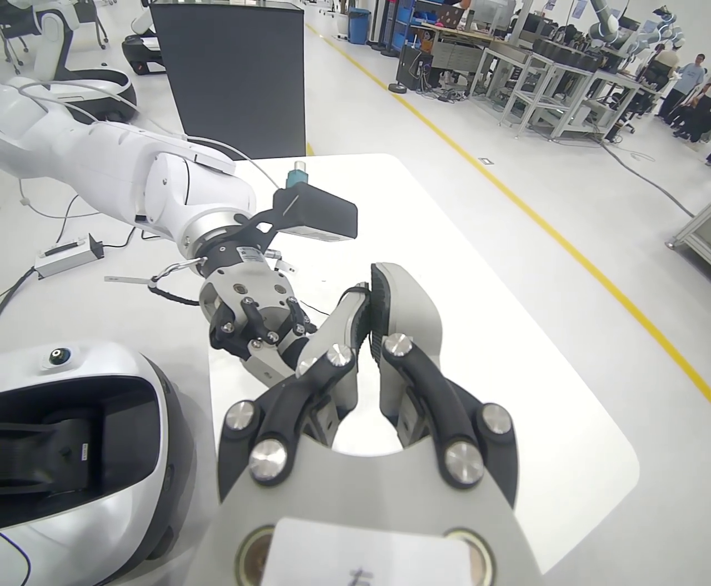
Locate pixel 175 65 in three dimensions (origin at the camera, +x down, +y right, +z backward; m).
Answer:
(-1.126, -0.993, -1.287)

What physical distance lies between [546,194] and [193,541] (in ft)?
10.916

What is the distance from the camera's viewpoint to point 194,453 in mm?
850

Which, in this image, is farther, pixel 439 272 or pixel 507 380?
pixel 439 272

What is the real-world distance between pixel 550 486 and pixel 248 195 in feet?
1.874

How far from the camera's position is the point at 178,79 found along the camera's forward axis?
4.388 feet

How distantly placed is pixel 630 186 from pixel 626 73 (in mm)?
1628

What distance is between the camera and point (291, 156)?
1981mm

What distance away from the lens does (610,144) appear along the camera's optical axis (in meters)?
3.885

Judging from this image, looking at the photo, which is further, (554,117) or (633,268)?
(554,117)

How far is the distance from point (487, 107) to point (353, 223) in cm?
515.8

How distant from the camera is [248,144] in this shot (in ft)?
5.836

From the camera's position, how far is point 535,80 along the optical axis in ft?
11.424

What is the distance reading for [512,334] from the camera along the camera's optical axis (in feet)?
1.690

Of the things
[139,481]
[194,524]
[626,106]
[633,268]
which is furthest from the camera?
[626,106]

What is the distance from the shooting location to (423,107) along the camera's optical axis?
11.922 feet

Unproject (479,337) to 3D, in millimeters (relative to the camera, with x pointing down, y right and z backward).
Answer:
(115, 227, -502)

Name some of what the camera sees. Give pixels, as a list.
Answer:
- zip tie [361,288]
